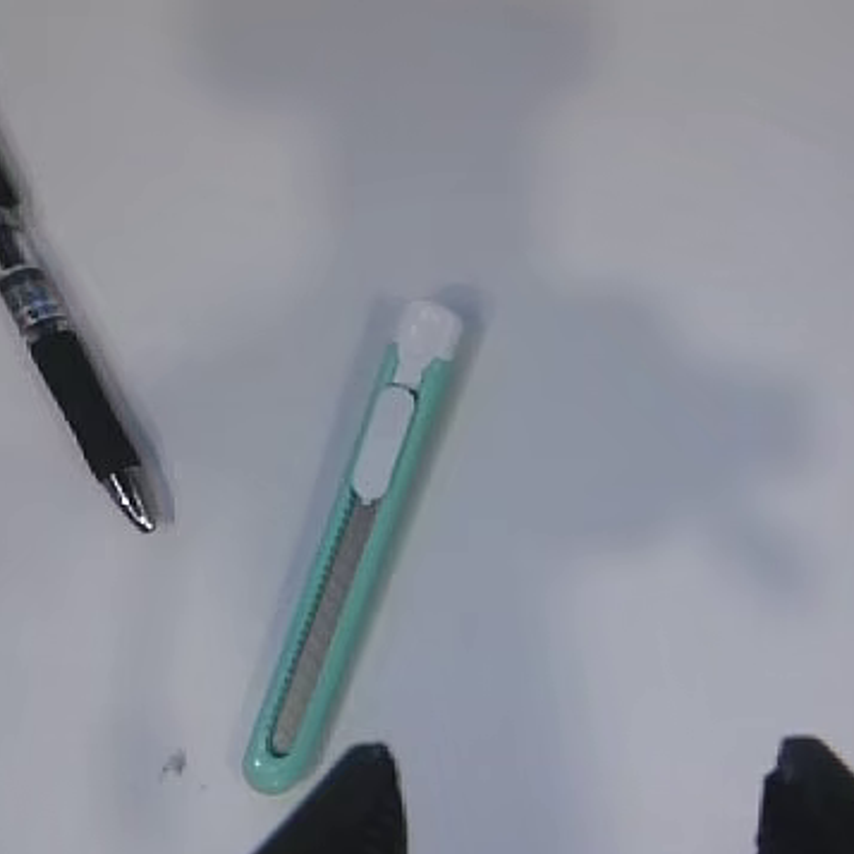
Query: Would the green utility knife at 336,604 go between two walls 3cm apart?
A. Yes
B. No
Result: A. Yes
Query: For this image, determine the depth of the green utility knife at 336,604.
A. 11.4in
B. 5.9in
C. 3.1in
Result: A. 11.4in
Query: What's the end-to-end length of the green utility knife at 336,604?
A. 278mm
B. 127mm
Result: B. 127mm
